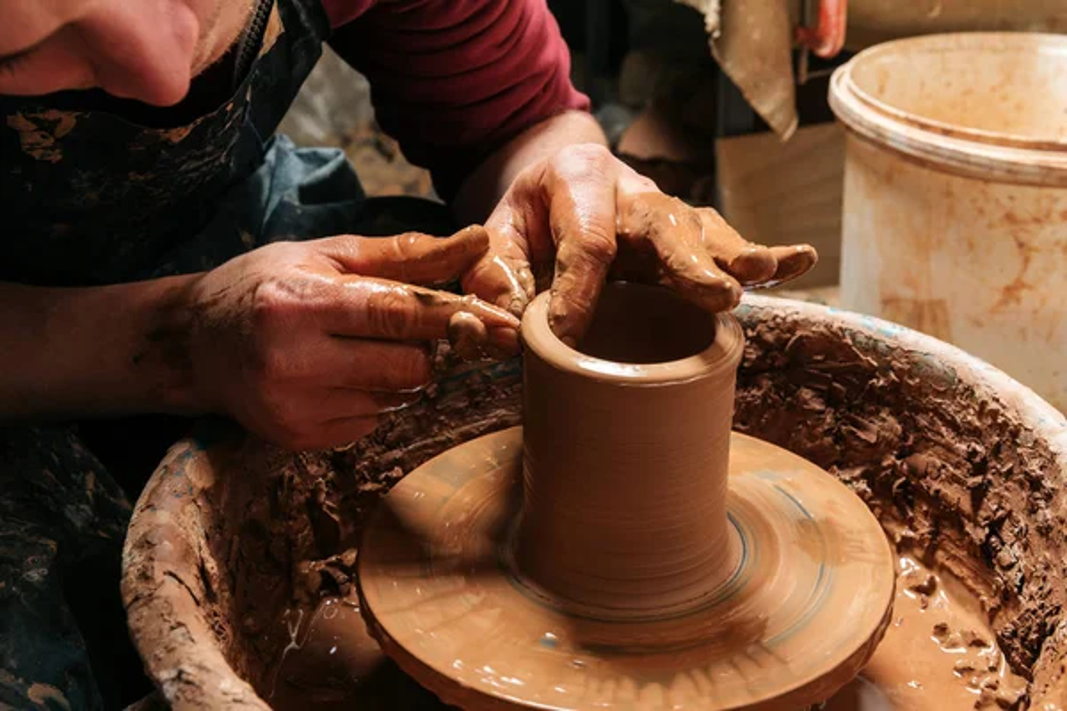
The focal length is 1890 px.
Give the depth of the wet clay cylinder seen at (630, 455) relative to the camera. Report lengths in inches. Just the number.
38.5
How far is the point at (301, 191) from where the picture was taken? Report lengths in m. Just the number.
1.378
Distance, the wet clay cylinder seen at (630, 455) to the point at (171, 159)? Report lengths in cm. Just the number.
36.4
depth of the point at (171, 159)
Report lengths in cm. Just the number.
115.0
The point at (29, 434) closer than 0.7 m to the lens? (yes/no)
No.
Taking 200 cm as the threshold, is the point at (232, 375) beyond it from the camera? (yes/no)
No.
